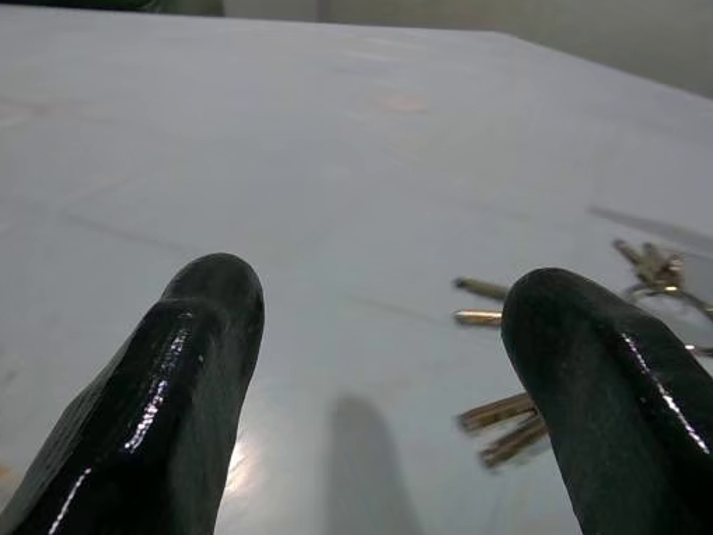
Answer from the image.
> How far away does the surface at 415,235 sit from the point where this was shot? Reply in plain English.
The surface at 415,235 has a depth from the camera of 27.5 centimetres.
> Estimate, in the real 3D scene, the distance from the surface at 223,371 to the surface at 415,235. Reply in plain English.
Between the surface at 223,371 and the surface at 415,235, the distance is 20.5 centimetres.
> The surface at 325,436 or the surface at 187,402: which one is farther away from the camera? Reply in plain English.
Looking at the surface at 325,436 and the surface at 187,402, the one further back is the surface at 325,436.
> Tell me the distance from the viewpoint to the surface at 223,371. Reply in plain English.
In camera coordinates, the surface at 223,371 has a depth of 7.8 centimetres.
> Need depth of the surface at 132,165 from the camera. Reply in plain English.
Measured from the camera, the surface at 132,165 is 30.9 centimetres away.
